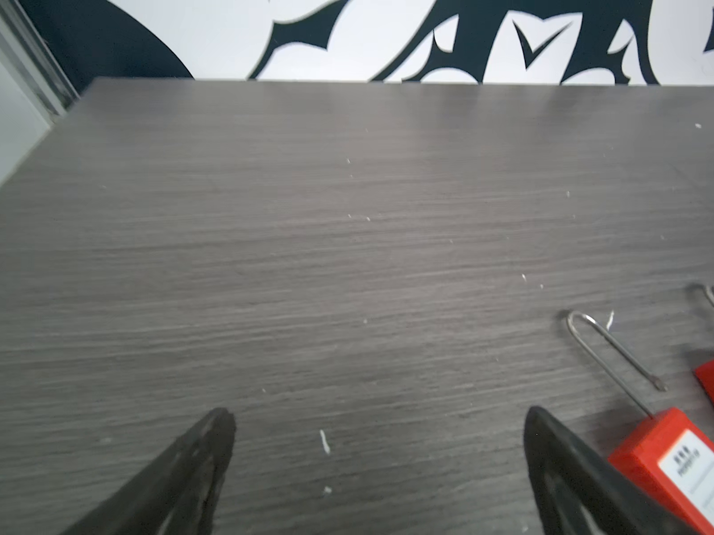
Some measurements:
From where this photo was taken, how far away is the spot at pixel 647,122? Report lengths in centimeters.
34.5
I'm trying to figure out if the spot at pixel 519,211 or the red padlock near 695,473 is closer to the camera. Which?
red padlock near 695,473
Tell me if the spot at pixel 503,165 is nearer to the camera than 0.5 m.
Yes
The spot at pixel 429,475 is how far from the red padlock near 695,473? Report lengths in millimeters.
113
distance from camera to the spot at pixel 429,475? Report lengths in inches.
5.6
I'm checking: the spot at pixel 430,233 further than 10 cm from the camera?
Yes
